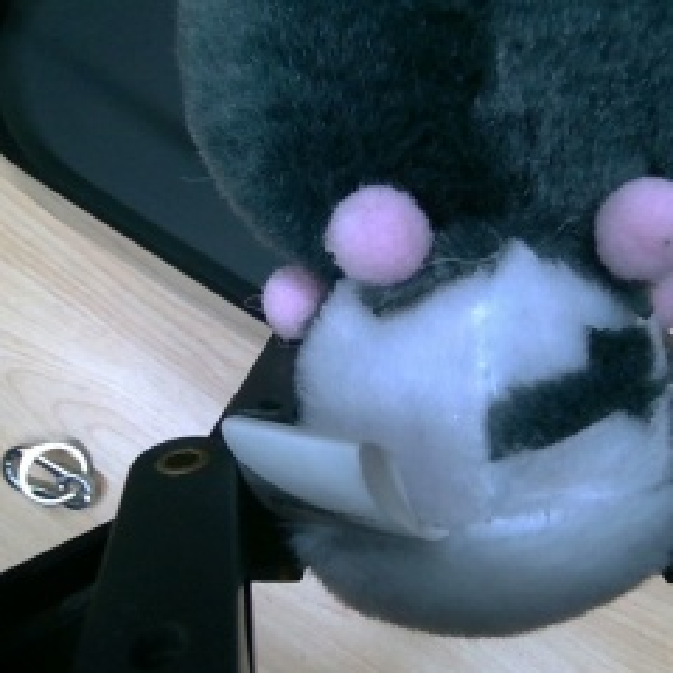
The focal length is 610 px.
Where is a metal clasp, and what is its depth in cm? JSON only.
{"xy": [57, 455], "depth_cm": 29.7}
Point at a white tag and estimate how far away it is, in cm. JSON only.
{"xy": [335, 475], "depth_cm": 6.7}
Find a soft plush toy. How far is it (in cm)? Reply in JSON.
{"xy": [469, 150], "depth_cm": 6.6}
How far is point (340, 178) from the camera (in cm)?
7.0
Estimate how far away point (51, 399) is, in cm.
29.9
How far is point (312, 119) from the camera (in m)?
0.07
